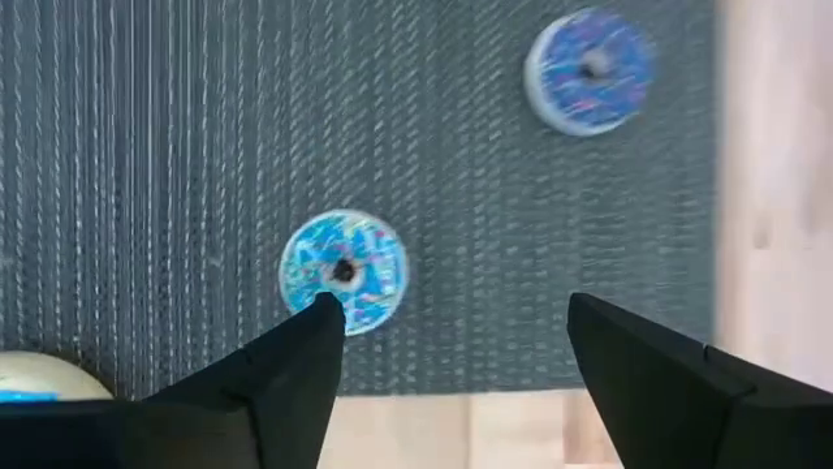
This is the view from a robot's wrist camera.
If you slide a card upward over the picture from the bottom, which of the small purple donut near [588, 71] or the small teal donut near [345, 272] disappears sooner?
Answer:
the small teal donut
To grab the small teal donut near [345, 272] from the side while staying clear of the small purple donut near [588, 71], approach from its right or left side, camera's view?
Answer:
left
Suppose I rotate this shot 90° clockwise to make it portrait. Will the small teal donut near [345, 272] sit higher or lower in the frame than the small purple donut near [588, 71]?
Answer:
higher
Which of the small purple donut near [588, 71] or the small teal donut near [345, 272] leaves more empty space between itself and the bottom of the image?
Answer:
the small purple donut
